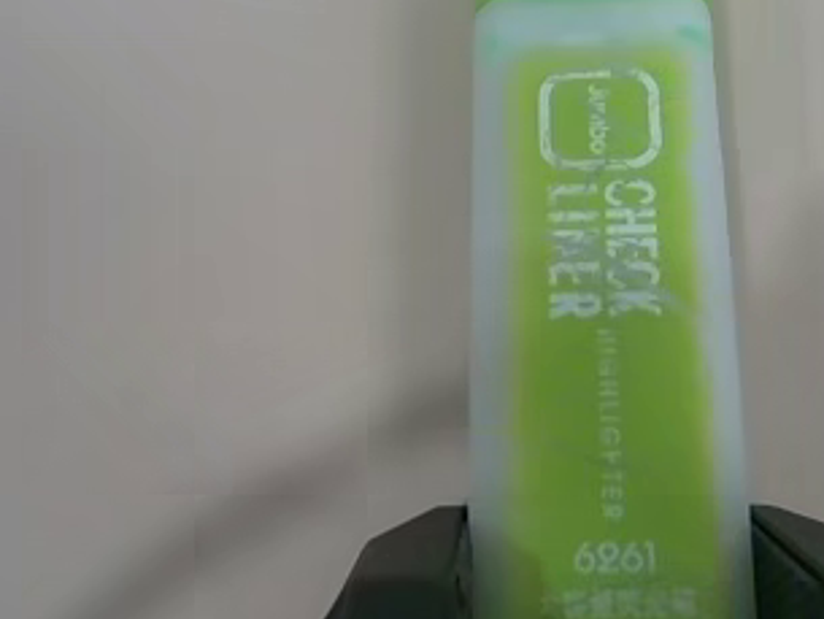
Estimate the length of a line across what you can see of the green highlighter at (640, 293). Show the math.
True size: about 2.4 cm
Edges: (472, 296), (732, 292)
Apparent size = sqrt((732 - 472)^2 + (296 - 292)^2) = 260 px
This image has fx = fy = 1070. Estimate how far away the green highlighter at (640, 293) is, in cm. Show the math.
Distance from the camera = focal length * true size / apparent size = 1070 * 2.4 / 260 = 9.9 cm
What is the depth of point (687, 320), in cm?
9.5
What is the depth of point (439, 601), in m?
0.08
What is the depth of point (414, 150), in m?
0.10
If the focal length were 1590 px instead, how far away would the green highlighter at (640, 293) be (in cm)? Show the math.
Distance from the camera = focal length * true size / apparent size = 1590 * 2.4 / 260 = 14.7 cm
